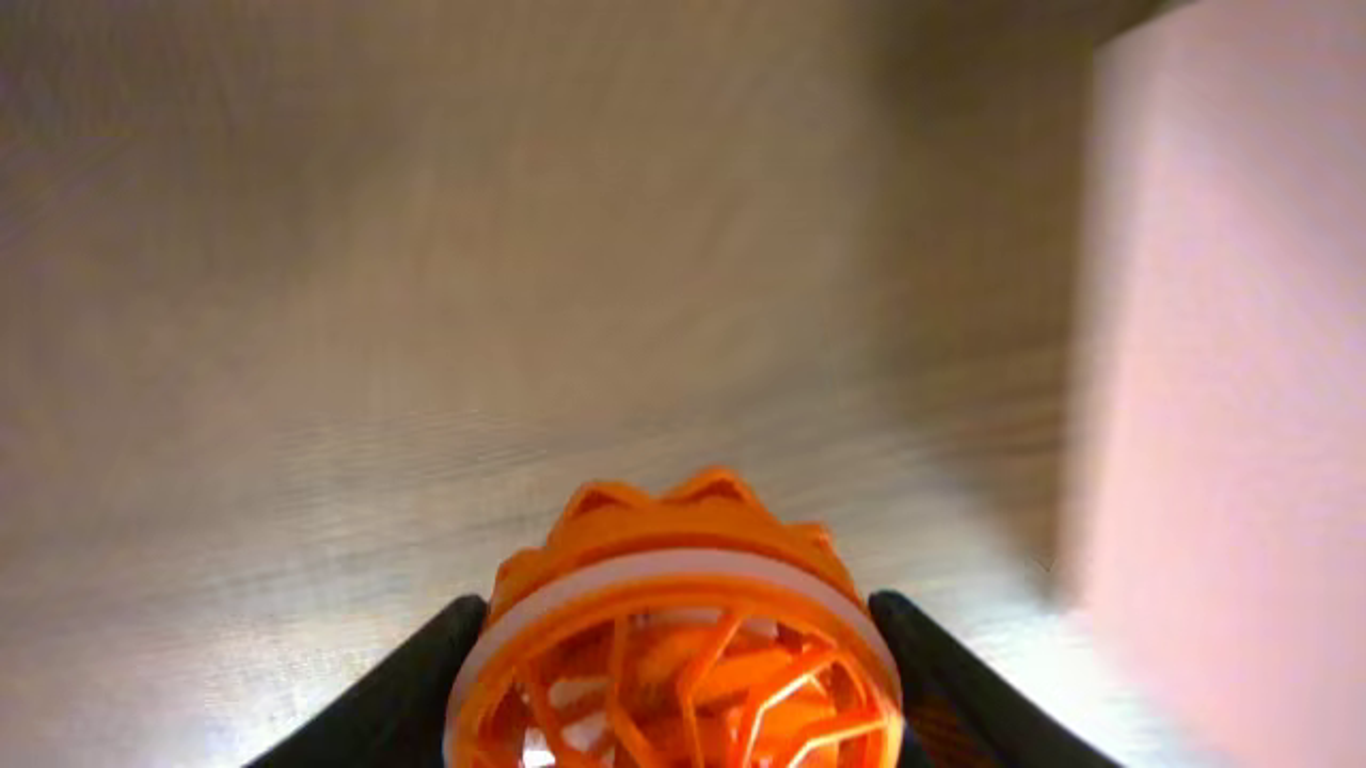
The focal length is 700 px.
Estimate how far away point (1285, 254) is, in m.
0.21
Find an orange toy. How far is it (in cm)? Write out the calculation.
Position in the image: (679, 649)
Endpoints: (489, 618), (869, 618)
Apparent size = 869 - 489 = 380 px
True size ≈ 4.2 cm
Distance from the camera = focal length × true size / apparent size = 700 × 4.2 / 380 = 7.7 cm
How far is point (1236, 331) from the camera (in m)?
0.22
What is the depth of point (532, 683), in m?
0.07
